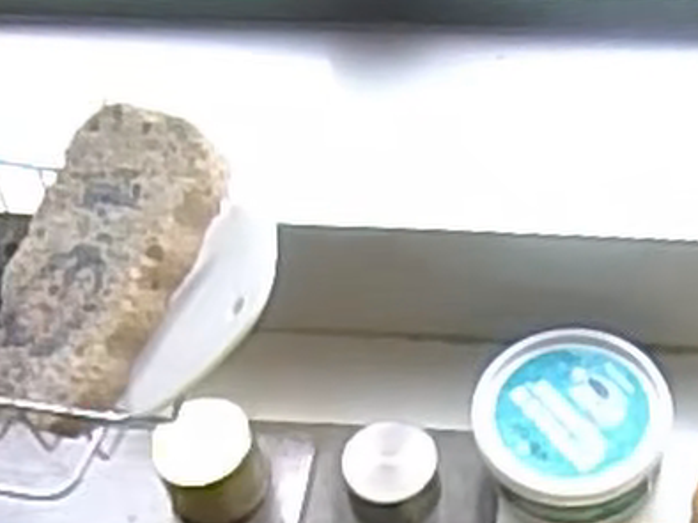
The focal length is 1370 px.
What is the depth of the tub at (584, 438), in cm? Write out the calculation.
Edge pixels: (470, 426), (674, 426)
Actual size ~ 9.5 cm
Apparent size = 674 - 470 = 204 px
Distance from the camera = focal length * actual size / apparent size = 1370 * 9.5 / 204 = 63.8 cm
